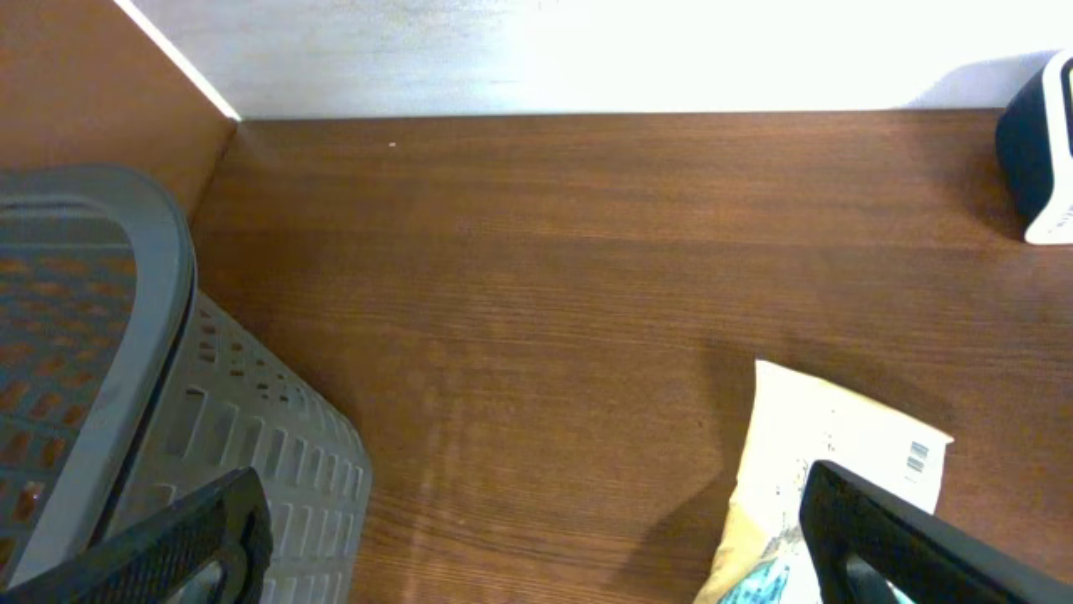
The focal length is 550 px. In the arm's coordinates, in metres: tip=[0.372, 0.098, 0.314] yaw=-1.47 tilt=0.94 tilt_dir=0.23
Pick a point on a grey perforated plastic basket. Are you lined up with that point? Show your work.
Grey perforated plastic basket: pixel (128, 428)
Spot straight below the gripper: (614, 561)
Offset right in the image: about -0.136 m
Offset up in the image: about 0.027 m
Image right, in the arm's axes = (cos(yaw), sin(yaw)) = (cos(-1.47), sin(-1.47)) = (0.101, -0.995)
Image up, in the arm's axes = (-sin(yaw), cos(yaw)) = (0.995, 0.101)
Move = offset right * image right + offset up * image up = -0.136 * (0.101, -0.995) + 0.027 * (0.995, 0.101) = (0.013, 0.138) m
New position = tip + move = (0.372, 0.098) + (0.013, 0.138) = (0.385, 0.236) m
Length of the move = sqrt(0.013^2 + 0.138^2) = 0.139 m
Lined up (within 0.02 m)? 0.139 >= 0.02, so no
